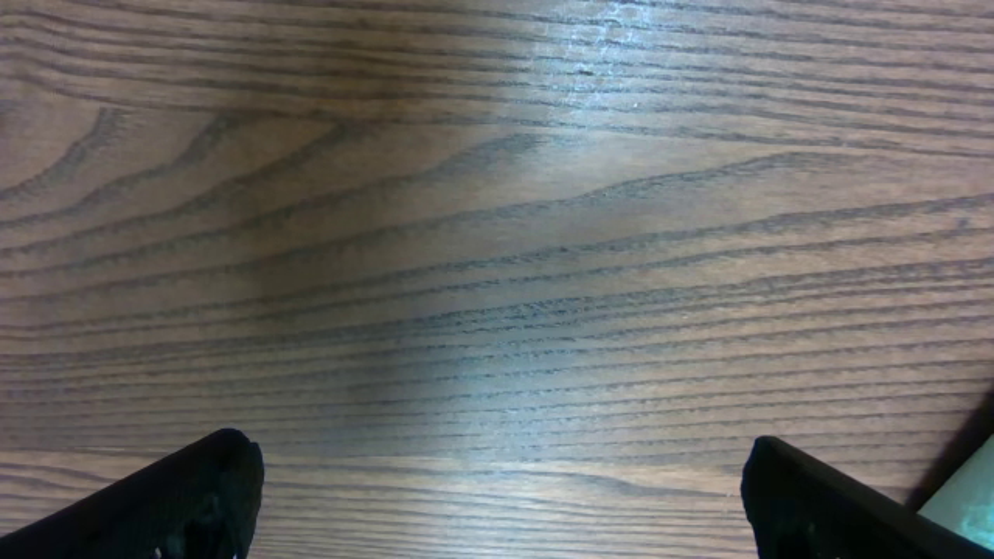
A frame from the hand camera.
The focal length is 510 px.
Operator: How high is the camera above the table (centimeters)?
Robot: approximately 14.9 centimetres
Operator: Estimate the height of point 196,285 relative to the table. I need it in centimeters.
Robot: approximately 0.0 centimetres
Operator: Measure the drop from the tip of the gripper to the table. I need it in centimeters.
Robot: approximately 7.4 centimetres
